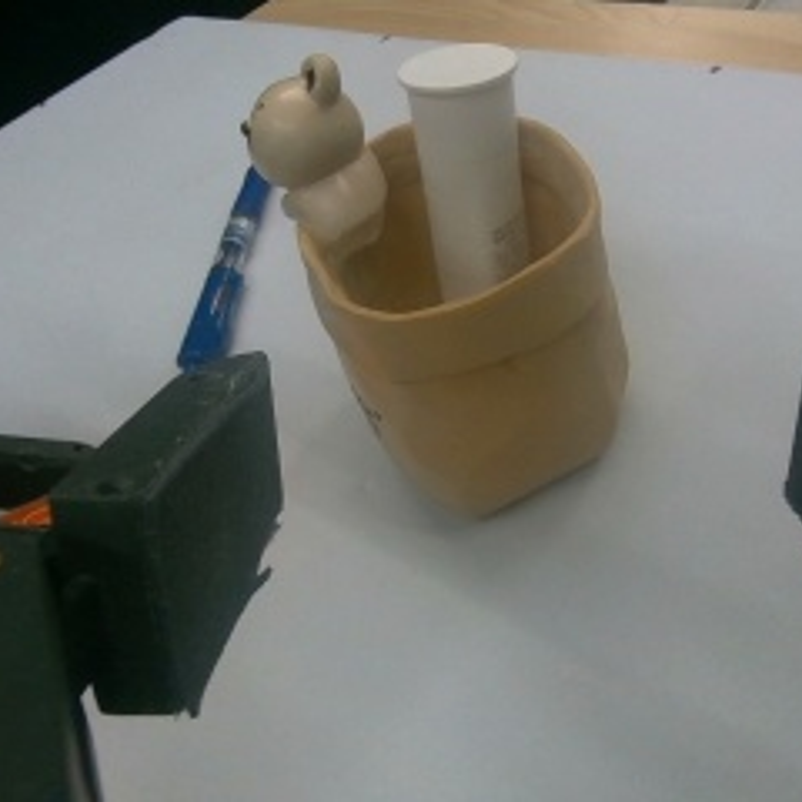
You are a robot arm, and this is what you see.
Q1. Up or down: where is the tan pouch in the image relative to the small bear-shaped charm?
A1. Down

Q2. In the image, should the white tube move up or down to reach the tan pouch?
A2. Down

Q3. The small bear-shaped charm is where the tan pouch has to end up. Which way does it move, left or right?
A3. Left

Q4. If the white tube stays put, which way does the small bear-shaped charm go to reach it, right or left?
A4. Right

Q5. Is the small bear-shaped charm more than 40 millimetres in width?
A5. No

